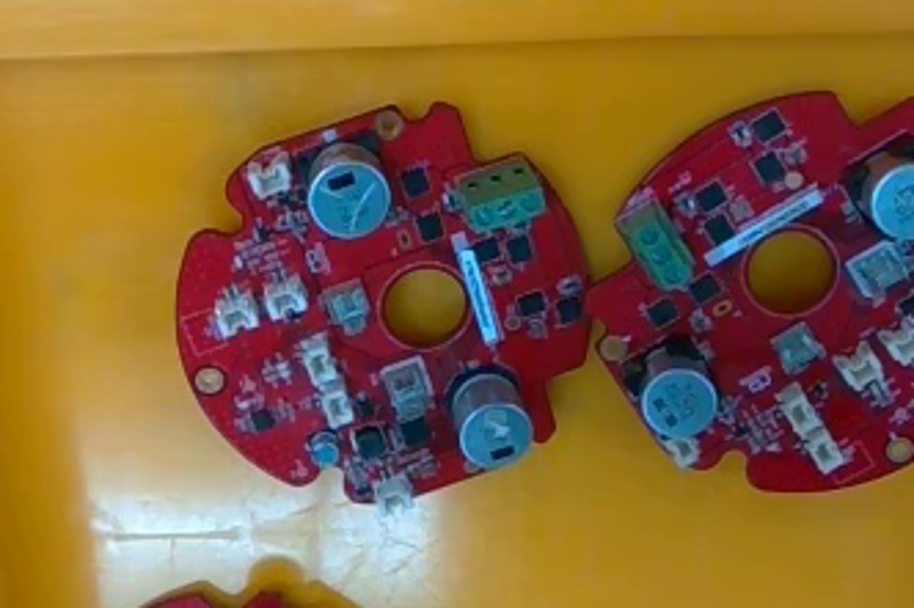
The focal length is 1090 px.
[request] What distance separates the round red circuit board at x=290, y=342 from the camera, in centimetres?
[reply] Approximately 23.7 centimetres
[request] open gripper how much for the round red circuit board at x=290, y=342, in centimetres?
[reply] Approximately 9.1 centimetres
